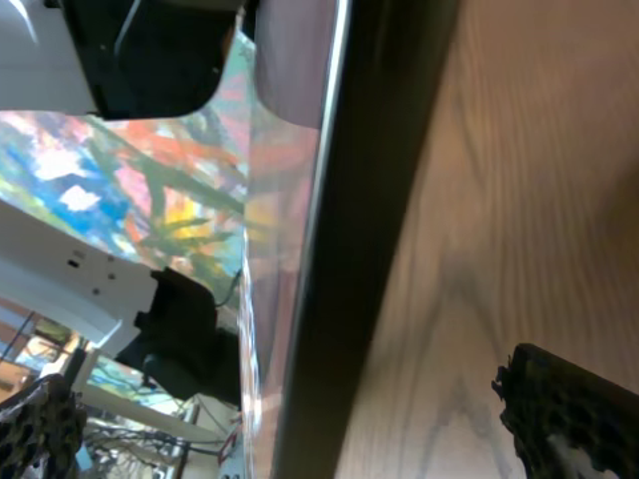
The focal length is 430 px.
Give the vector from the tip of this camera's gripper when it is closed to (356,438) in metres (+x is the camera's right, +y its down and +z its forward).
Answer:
(0.037, 0.115, 0.234)

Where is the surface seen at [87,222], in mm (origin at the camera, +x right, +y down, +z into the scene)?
(-742, -53, 1307)

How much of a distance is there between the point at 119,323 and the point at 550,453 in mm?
296

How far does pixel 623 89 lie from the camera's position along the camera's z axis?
29.7 centimetres

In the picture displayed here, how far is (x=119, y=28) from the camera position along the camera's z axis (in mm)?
165

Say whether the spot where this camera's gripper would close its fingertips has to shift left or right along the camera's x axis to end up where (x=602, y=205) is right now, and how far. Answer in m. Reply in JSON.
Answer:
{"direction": "right", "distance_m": 0.175}

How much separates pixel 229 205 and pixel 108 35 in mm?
987

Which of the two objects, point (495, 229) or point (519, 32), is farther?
point (519, 32)

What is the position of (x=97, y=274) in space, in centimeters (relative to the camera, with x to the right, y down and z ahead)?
(-16.6, 2.7, 30.7)

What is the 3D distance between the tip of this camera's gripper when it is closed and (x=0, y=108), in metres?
0.190

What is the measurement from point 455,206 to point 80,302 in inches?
11.88

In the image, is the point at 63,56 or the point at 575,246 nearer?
the point at 63,56

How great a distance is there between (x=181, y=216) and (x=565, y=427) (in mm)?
1223

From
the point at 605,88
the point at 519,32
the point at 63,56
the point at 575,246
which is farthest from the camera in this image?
the point at 519,32

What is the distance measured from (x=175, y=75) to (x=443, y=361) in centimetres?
24.4

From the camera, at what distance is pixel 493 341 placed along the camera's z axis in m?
0.281

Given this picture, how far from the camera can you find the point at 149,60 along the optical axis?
0.173 m

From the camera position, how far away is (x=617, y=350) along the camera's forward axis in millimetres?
227

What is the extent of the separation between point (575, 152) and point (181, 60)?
10.23 inches

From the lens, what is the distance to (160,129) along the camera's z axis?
96.6 cm

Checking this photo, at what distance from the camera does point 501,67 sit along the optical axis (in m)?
0.408

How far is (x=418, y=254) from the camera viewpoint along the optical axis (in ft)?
1.228

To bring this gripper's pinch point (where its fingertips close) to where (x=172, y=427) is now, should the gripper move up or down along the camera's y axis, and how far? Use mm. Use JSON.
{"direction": "down", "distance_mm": 680}

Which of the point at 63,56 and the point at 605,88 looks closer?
the point at 63,56

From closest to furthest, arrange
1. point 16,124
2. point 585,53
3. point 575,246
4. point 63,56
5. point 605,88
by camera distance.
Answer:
point 63,56 < point 575,246 < point 605,88 < point 585,53 < point 16,124

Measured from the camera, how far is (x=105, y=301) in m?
0.304

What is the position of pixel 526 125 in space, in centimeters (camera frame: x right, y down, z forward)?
(15.9, -8.8, 35.0)
